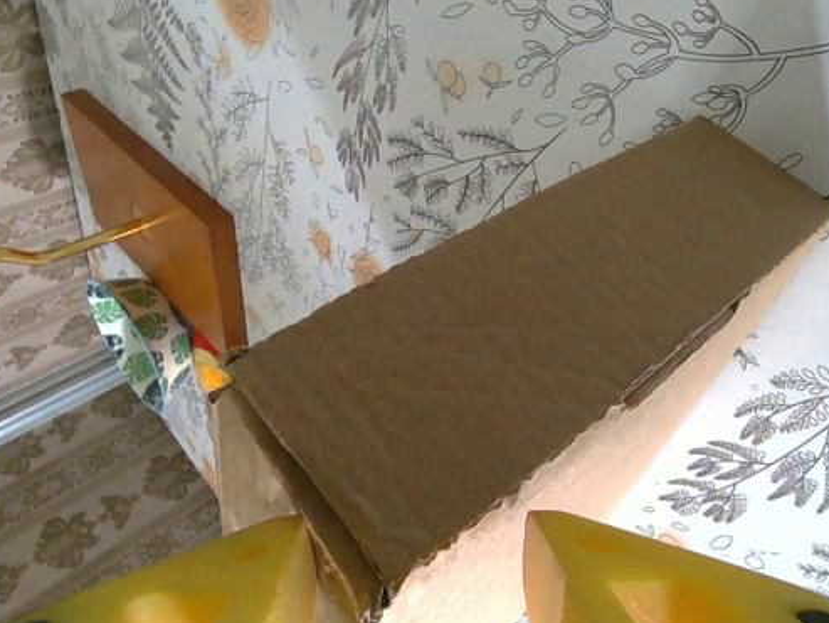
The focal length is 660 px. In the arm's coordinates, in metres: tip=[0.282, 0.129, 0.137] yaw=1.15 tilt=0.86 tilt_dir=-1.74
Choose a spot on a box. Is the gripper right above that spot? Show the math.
Box: at (528, 349)
Spot straight below the gripper: (423, 546)
Gap right in the picture: about -0.006 m, ignoring height (the point only appears right of the landing spot because of the viewpoint)
Gap up in the picture: about 0.017 m
Picture right, in the arm's axes = (cos(yaw), sin(yaw)) = (cos(1.15), sin(1.15)) = (0.408, 0.913)
Picture up, in the arm's axes = (-sin(yaw), cos(yaw)) = (-0.913, 0.408)
Move = gap right * picture right + gap up * picture up = -0.006 * (0.408, 0.913) + 0.017 * (-0.913, 0.408) = (-0.018, 0.001) m
Goal = tip + move = (0.282, 0.129) + (-0.018, 0.001) = (0.264, 0.130) m
Distance to move = sqrt((-0.018)^2 + 0.001^2) = 0.018 m
Lined up (within 0.02 m)? 0.018 < 0.02, so yes
